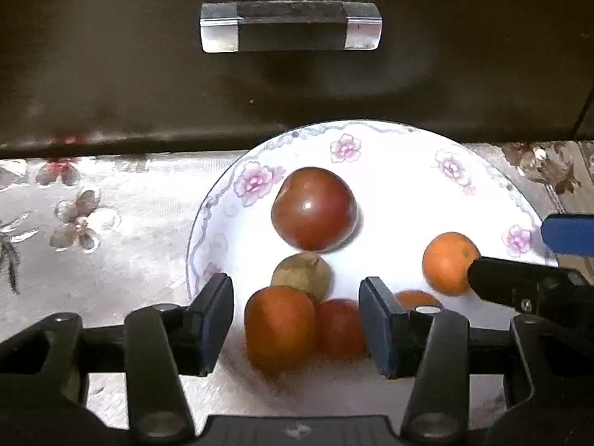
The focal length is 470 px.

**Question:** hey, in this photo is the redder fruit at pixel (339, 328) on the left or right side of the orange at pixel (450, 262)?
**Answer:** left

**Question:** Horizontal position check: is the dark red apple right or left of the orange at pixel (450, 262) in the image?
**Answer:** left

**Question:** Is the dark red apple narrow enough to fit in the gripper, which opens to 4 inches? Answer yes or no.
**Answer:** yes

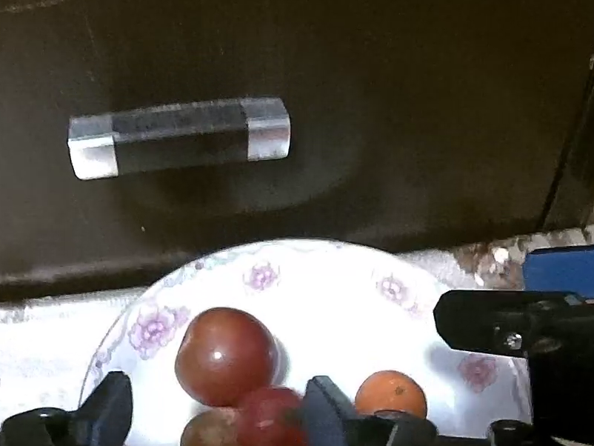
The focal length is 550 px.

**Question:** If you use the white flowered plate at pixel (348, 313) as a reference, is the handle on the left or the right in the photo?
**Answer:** left

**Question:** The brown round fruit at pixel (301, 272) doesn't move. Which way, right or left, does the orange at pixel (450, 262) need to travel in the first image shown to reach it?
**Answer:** left

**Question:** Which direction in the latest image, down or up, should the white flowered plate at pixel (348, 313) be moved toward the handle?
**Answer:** up

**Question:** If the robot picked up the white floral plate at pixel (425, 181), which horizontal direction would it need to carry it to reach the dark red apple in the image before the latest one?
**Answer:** left

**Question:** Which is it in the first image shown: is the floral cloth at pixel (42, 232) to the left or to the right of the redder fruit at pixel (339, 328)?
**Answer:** left

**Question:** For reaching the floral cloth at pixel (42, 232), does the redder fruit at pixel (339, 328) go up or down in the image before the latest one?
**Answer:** up

